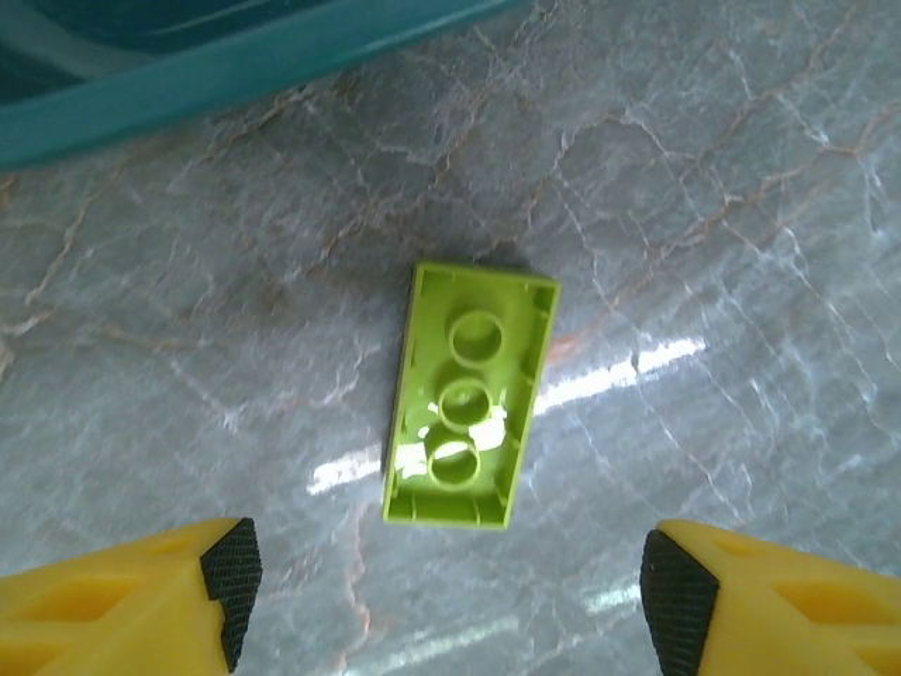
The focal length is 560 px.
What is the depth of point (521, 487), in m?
0.15
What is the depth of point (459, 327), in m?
0.13
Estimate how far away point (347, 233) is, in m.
0.13
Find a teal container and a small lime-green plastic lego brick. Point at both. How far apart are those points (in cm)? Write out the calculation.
Teal container: at (135, 42), depth: about 10.6 cm
Small lime-green plastic lego brick: at (480, 323), depth: about 12.7 cm
Difference in the image plane: about 8.7 cm
Depth difference = 12.7 - 10.6 = 2.1 cm
Distance = sqrt(difference in the image plane^2 + depth difference^2) = sqrt(8.7^2 + 2.1^2) = 8.9 cm
